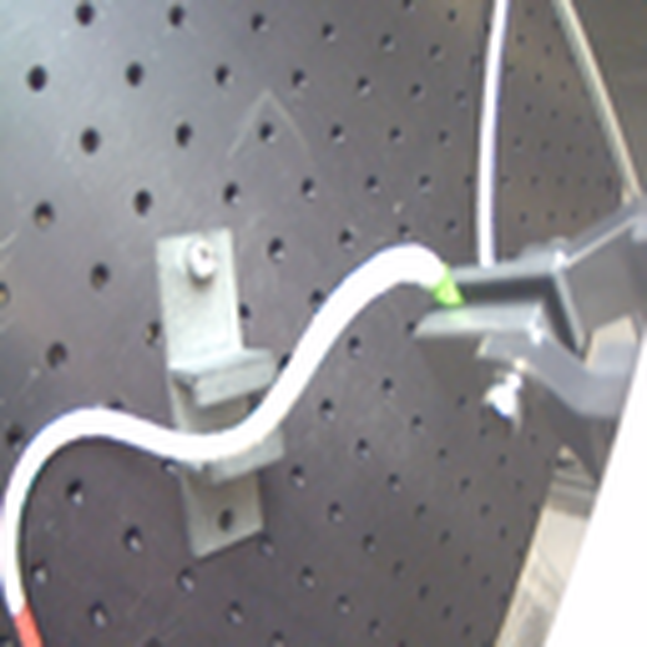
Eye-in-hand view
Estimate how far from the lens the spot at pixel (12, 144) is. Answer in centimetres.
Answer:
14.8
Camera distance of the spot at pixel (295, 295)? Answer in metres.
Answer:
0.214
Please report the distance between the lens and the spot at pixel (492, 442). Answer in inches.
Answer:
11.7
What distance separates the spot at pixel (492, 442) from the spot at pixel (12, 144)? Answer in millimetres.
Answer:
265
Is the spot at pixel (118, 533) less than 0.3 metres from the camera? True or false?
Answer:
true
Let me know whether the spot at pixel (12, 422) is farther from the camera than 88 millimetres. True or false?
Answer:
true
